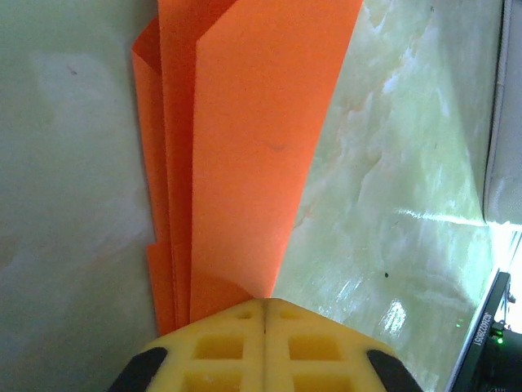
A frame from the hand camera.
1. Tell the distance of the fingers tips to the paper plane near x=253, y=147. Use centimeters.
Around 4.4 cm to the paper plane near x=253, y=147.
